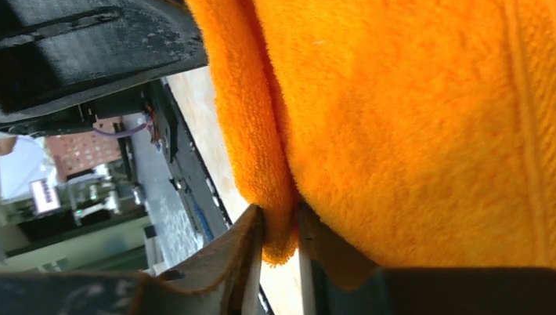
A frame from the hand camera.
Which is nearer to us in this shot, the spot at pixel (151, 19) or the spot at pixel (286, 286)?
Answer:
spot at pixel (151, 19)
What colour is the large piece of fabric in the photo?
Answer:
The fabric is orange.
How far is the spot at pixel (96, 30) from me, looking through this camera? I need it in cm.
Answer:
11.6
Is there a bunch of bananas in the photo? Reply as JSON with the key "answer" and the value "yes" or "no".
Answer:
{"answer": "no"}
how far between the towel at pixel (429, 89) and the spot at pixel (2, 99)
I need it in cm.
Answer:
13.4
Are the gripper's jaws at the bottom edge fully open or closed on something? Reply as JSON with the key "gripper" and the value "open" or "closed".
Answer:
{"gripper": "closed"}
What distance is the towel at pixel (429, 89) from the camera at? I need it in cm.
Answer:
7.5
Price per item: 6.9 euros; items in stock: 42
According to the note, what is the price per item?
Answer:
6.9 euros
